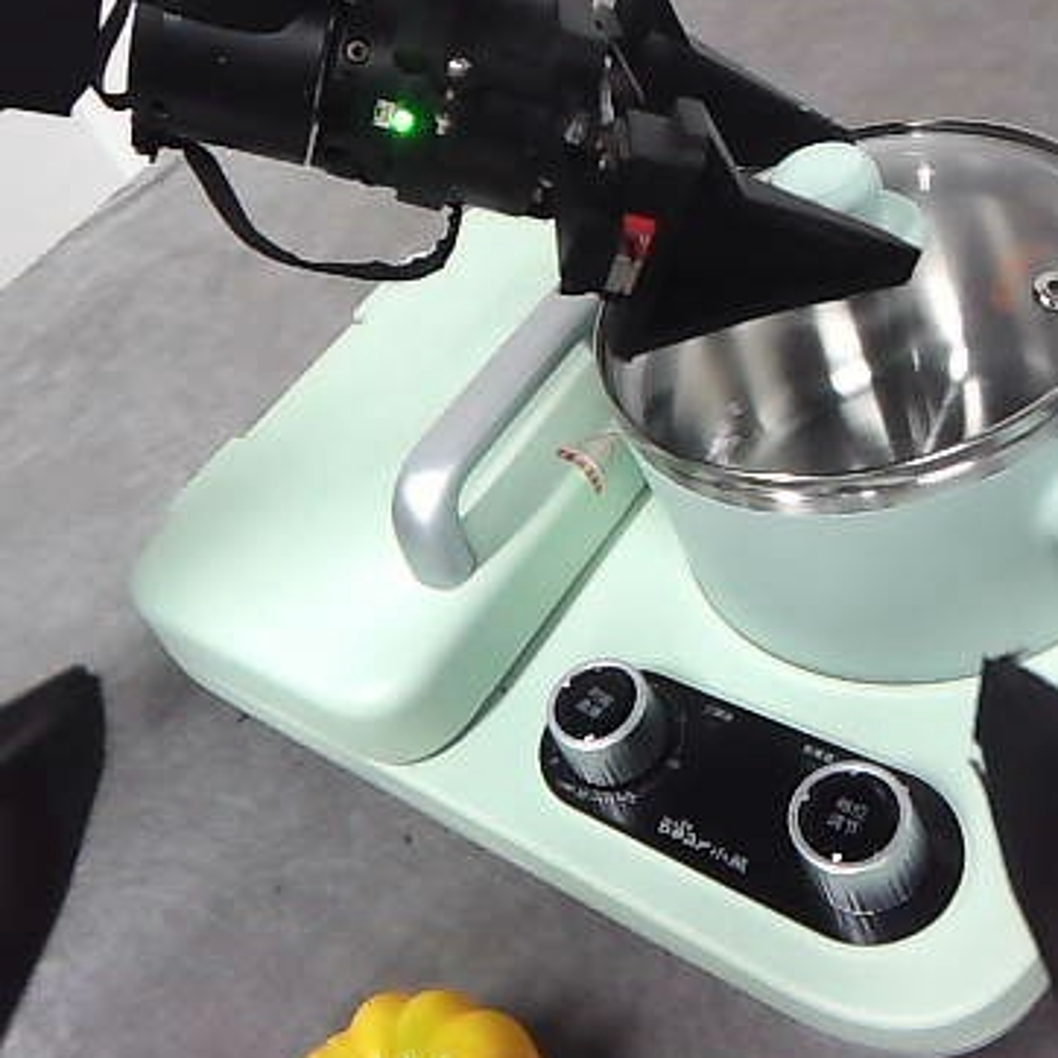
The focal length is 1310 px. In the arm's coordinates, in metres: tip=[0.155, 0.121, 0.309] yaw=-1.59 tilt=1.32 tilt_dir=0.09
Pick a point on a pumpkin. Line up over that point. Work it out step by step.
Pumpkin: pixel (413, 1044)
Where the gripper would land: below the image
Offset right in the image: about -0.136 m
Offset up in the image: about 0.105 m
Image right, in the arm's axes = (cos(yaw), sin(yaw)) = (cos(-1.59), sin(-1.59)) = (-0.019, -1.000)
Image up, in the arm's axes = (-sin(yaw), cos(yaw)) = (1.000, -0.019)
Move = offset right * image right + offset up * image up = -0.136 * (-0.019, -1.000) + 0.105 * (1.000, -0.019) = (0.108, 0.134) m
Goal = tip + move = (0.155, 0.121) + (0.108, 0.134) = (0.263, 0.255) m
Length of the move = sqrt(0.108^2 + 0.134^2) = 0.172 m
Lined up to begin with (within 0.02 m)? 0.172 >= 0.02, so no
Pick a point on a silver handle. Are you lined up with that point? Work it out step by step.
Silver handle: pixel (428, 498)
Where the gripper would land: below the image
Offset right in the image: about -0.106 m
Offset up in the image: about 0.239 m
Image right, in the arm's axes = (cos(yaw), sin(yaw)) = (cos(-1.59), sin(-1.59)) = (-0.019, -1.000)
Image up, in the arm's axes = (-sin(yaw), cos(yaw)) = (1.000, -0.019)
Move = offset right * image right + offset up * image up = -0.106 * (-0.019, -1.000) + 0.239 * (1.000, -0.019) = (0.241, 0.101) m
Goal = tip + move = (0.155, 0.121) + (0.241, 0.101) = (0.396, 0.222) m
Length of the move = sqrt(0.241^2 + 0.101^2) = 0.261 m
Lined up (within 0.02 m)? 0.261 >= 0.02, so no
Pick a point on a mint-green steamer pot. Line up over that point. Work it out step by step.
Mint-green steamer pot: pixel (907, 480)
Where the gripper would land: below the image
Offset right in the image: about 0.039 m
Offset up in the image: about 0.173 m
Image right, in the arm's axes = (cos(yaw), sin(yaw)) = (cos(-1.59), sin(-1.59)) = (-0.019, -1.000)
Image up, in the arm's axes = (-sin(yaw), cos(yaw)) = (1.000, -0.019)
Move = offset right * image right + offset up * image up = 0.039 * (-0.019, -1.000) + 0.173 * (1.000, -0.019) = (0.172, -0.042) m
Goal = tip + move = (0.155, 0.121) + (0.172, -0.042) = (0.327, 0.079) m
Length of the move = sqrt(0.172^2 + (-0.042)^2) = 0.177 m
Lined up to begin with (within 0.02 m)? 0.177 >= 0.02, so no
